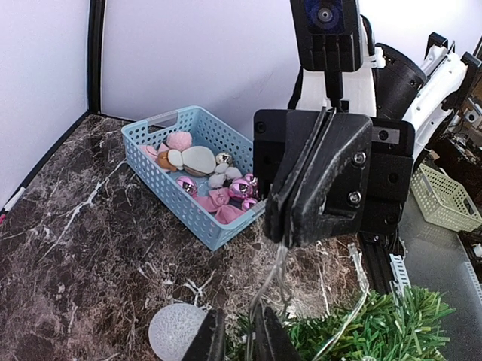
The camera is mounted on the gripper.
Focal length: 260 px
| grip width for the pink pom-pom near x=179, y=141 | 5.5 cm |
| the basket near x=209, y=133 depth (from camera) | 59.4 cm |
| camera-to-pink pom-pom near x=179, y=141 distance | 54.7 cm |
